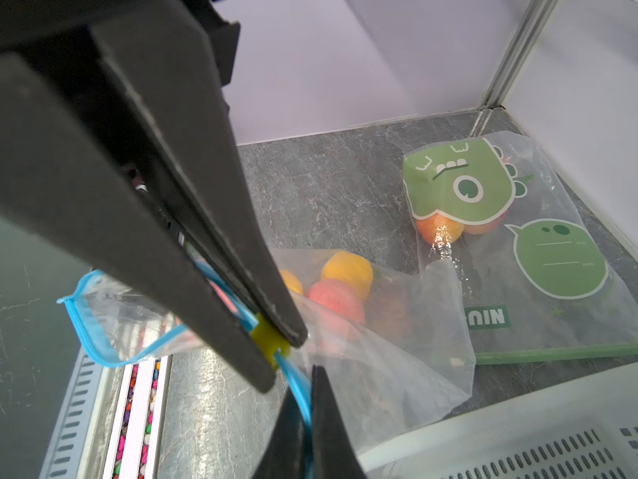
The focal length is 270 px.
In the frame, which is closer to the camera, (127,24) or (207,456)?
(127,24)

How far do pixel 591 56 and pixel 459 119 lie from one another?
213 millimetres

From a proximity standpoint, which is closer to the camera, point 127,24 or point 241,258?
point 127,24

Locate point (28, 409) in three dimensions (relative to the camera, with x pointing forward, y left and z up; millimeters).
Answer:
(338, 384, -209)

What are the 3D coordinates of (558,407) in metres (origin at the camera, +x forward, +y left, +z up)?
(0.245, -0.204, -0.135)

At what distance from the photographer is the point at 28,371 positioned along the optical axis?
1.188 ft

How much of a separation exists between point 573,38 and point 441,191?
399 mm

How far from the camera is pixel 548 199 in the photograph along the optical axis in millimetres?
410

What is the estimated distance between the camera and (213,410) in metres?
0.33

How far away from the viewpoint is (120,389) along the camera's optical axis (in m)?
0.35

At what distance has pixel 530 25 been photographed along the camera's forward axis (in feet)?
1.82

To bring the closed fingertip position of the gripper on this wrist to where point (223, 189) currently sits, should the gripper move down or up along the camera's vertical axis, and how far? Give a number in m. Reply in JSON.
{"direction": "up", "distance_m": 0.059}

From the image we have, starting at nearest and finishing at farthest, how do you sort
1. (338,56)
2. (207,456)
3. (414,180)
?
(207,456) → (414,180) → (338,56)

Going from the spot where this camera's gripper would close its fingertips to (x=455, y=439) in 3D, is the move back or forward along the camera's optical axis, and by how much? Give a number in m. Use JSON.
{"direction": "forward", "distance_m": 0.139}

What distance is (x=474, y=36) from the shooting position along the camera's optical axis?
56.5cm

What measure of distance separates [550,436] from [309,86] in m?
0.63

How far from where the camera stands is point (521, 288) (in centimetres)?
39.6

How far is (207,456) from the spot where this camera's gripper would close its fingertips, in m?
0.31

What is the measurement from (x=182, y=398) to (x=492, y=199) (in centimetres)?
50.0

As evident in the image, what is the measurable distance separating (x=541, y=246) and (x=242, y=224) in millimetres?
450

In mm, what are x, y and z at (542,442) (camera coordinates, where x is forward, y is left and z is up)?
(317, -246, -210)

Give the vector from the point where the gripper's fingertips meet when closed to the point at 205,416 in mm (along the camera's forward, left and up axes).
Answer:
(233, 138, -155)

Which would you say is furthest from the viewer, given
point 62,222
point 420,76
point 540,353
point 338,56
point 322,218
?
point 420,76

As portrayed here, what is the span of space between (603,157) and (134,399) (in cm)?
81.3

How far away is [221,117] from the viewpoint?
0.06 m

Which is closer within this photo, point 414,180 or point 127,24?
point 127,24

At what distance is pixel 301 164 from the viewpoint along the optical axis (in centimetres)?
56.0
